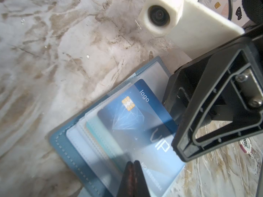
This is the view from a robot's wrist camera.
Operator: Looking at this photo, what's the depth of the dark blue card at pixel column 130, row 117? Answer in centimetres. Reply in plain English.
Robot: In this image, the depth of the dark blue card at pixel column 130, row 117 is roughly 10.8 cm.
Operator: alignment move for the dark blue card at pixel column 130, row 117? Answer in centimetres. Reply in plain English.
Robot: In the wrist camera view, aligning the jaws with the dark blue card at pixel column 130, row 117 takes a move of 0.1 cm to the left and 2.6 cm up.
